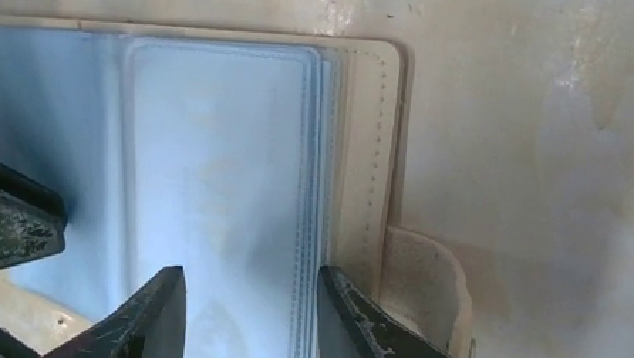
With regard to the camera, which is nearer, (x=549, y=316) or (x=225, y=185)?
(x=549, y=316)

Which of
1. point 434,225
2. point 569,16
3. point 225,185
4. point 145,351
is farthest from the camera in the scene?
point 225,185

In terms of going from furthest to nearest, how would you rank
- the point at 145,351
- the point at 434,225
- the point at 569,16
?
the point at 434,225 → the point at 569,16 → the point at 145,351

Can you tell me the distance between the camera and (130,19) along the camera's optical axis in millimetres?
175

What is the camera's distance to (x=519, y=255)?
13.1 cm

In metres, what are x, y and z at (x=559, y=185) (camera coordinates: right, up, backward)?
(0.047, -0.001, -0.124)

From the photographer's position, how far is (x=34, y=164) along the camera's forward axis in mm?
201

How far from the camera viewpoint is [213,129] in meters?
0.159

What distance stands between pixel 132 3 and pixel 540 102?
114 mm

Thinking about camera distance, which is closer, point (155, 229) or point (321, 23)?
point (321, 23)

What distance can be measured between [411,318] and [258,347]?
44 millimetres

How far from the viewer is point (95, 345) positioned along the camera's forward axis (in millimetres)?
90

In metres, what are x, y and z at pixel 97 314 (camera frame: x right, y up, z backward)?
(-0.075, -0.046, -0.202)

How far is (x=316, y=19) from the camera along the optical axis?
144mm

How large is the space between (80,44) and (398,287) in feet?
0.382

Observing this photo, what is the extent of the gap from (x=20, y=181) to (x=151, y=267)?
0.054 m

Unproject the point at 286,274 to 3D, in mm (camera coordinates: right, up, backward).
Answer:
(-8, -24, -155)

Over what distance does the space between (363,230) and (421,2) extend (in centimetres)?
5.3

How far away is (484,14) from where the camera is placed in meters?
0.126

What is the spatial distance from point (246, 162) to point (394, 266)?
4.5 cm

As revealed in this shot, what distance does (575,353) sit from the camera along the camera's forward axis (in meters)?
0.129

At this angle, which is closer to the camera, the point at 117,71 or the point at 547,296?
the point at 547,296

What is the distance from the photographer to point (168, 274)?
13.2cm
